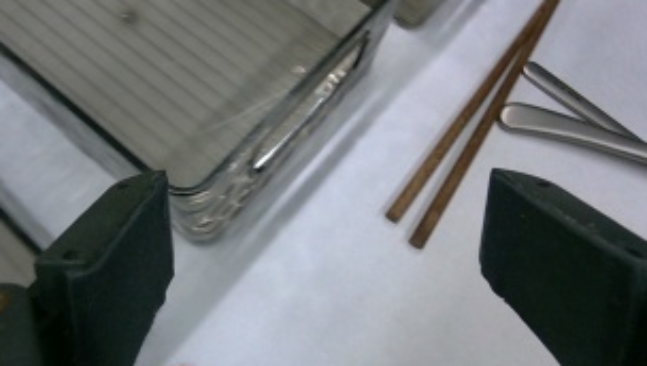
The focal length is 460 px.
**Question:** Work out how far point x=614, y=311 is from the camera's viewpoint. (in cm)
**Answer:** 7.2 centimeters from the camera.

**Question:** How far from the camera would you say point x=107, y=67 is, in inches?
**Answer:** Looks like 9.8 inches.

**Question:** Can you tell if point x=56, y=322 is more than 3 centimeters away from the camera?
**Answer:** yes

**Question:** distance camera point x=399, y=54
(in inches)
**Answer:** Point x=399, y=54 sits about 11.2 inches away.

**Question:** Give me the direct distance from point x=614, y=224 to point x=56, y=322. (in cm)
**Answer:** Just about 8.7 centimeters.

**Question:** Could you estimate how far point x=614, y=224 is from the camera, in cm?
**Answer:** It's roughly 7.8 centimeters from the lens.

